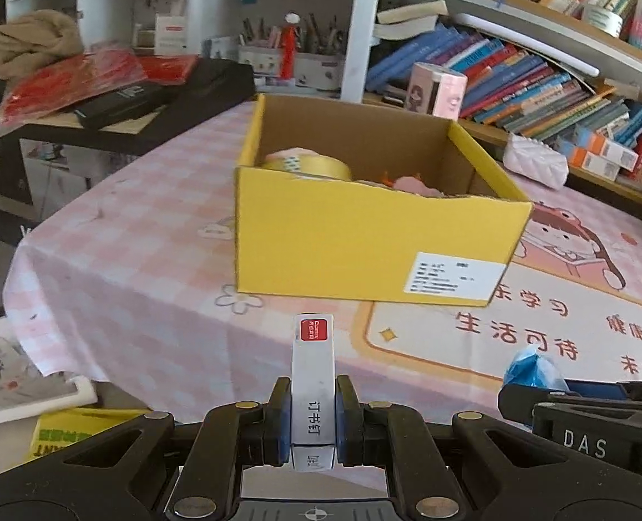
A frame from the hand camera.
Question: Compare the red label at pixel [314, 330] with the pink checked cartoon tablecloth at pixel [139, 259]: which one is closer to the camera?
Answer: The red label

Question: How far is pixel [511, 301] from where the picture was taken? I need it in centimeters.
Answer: About 39.4 centimeters

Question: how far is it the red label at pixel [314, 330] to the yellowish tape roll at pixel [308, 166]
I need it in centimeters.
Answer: About 19.6 centimeters

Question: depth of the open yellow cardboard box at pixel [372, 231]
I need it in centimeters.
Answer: About 31.7 centimeters

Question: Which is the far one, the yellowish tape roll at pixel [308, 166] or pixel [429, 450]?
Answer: The yellowish tape roll at pixel [308, 166]

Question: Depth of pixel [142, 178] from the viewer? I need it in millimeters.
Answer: About 497 millimeters

